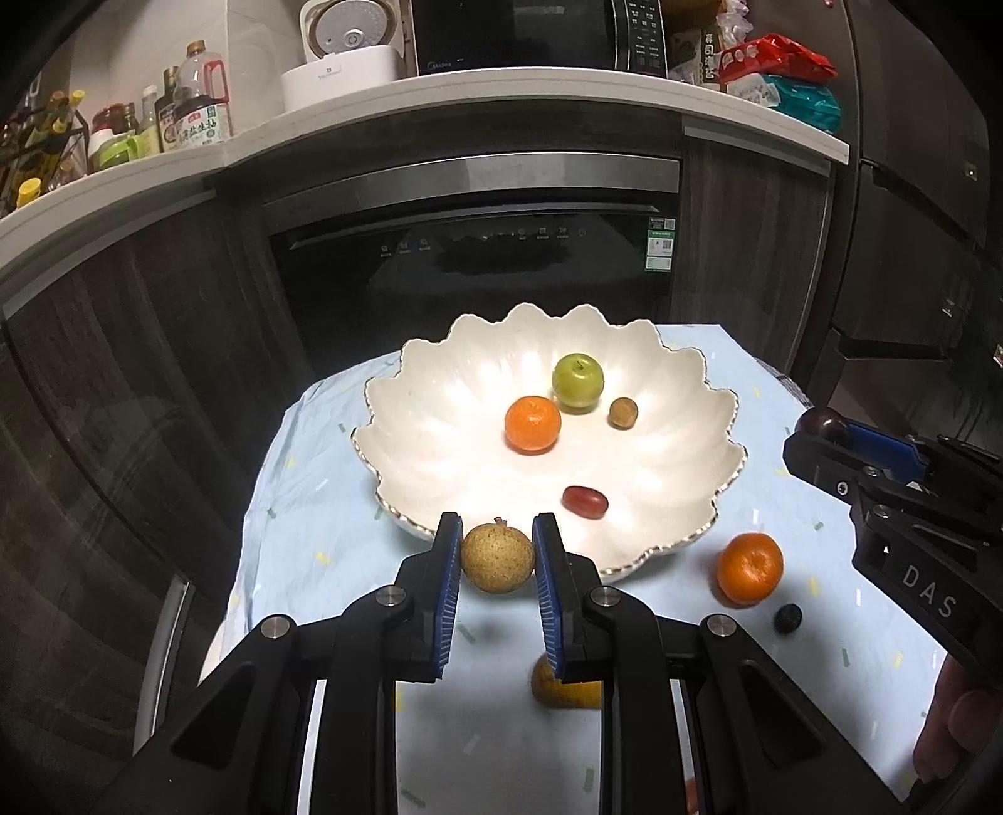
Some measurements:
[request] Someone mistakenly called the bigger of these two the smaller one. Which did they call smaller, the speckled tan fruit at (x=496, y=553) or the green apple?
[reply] the green apple
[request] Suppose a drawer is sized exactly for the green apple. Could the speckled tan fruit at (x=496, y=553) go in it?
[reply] yes
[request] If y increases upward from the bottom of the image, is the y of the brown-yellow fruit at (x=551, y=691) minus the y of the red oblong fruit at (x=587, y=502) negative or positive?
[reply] negative
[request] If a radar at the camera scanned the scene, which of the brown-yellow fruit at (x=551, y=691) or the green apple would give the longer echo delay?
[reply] the green apple
